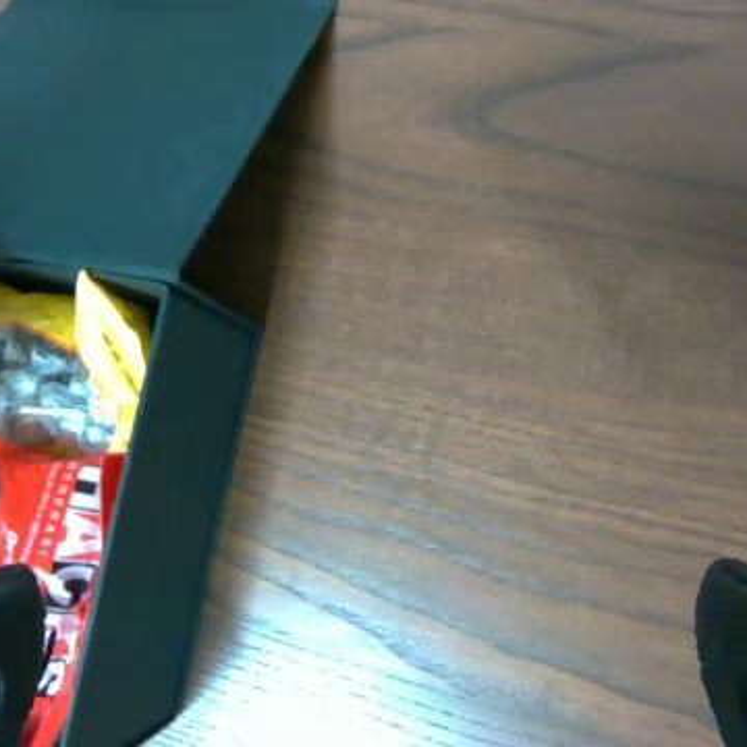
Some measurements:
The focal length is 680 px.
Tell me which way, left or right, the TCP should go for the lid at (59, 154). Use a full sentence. From the hand's current position, the lid at (59, 154) is to the left.
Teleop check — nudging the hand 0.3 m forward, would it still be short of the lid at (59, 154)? no
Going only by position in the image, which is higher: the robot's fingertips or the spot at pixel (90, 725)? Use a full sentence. In the image, the robot's fingertips appear higher than the spot at pixel (90, 725).
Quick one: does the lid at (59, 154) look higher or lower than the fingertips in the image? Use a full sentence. In the image, the lid at (59, 154) appears higher than the fingertips.
